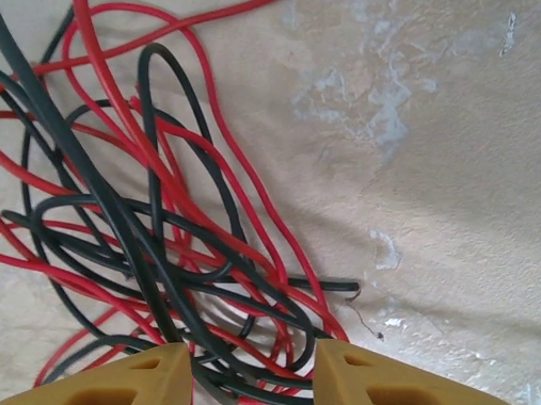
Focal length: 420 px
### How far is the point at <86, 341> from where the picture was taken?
Approx. 0.202 metres

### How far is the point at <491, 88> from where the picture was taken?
Approx. 0.134 metres

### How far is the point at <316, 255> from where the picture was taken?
Approx. 0.159 metres

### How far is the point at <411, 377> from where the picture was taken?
Approx. 0.075 metres

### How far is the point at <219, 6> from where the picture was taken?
Approx. 0.158 metres

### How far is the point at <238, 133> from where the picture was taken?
Approx. 0.163 metres

